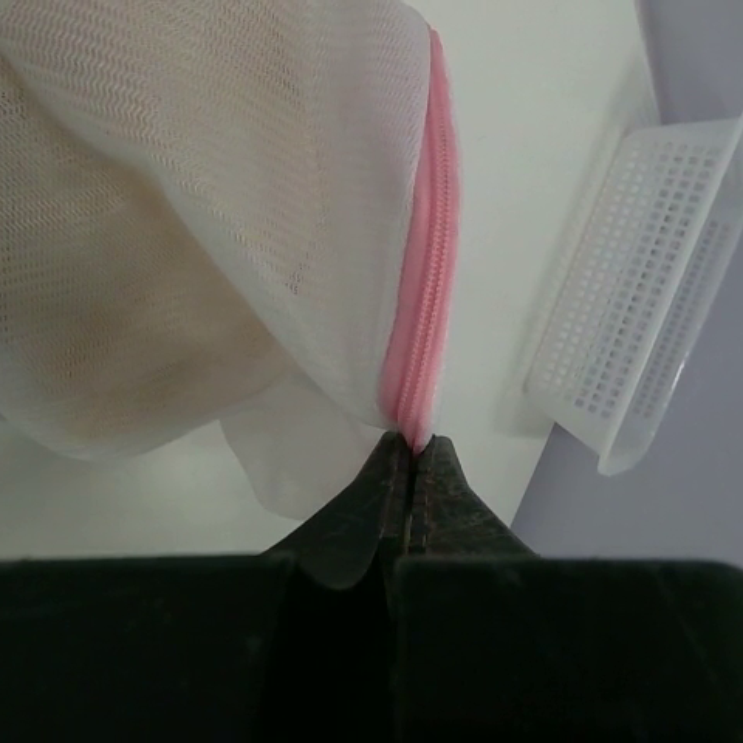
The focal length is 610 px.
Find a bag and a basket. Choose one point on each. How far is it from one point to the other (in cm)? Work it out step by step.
Bag: at (200, 192), depth ≈ 16.5 cm
Basket: at (678, 192), depth ≈ 51.3 cm
Offset in the image plane ≈ 28.9 cm
Depth offset = 51.3 - 16.5 = 34.8 cm
Total distance = √(offset in the image plane² + depth offset²) = √(28.9² + 34.8²) = 45.2 cm
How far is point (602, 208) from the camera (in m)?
0.564
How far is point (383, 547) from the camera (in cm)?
8.0
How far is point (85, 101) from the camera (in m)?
0.155
